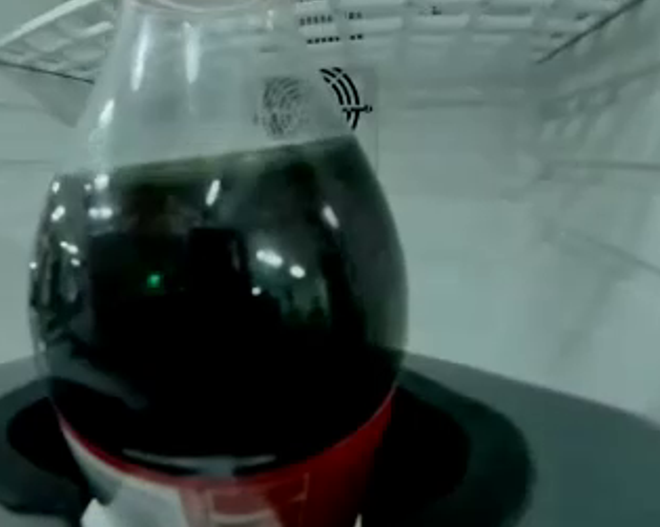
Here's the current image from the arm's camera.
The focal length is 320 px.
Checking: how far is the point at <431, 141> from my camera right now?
approximately 237 millimeters
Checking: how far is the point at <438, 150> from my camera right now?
approximately 238 millimeters
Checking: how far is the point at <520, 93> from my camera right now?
approximately 211 millimeters
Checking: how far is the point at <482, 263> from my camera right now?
approximately 259 millimeters
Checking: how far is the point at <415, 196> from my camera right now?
approximately 253 millimeters
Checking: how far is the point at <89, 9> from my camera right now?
approximately 85 millimeters
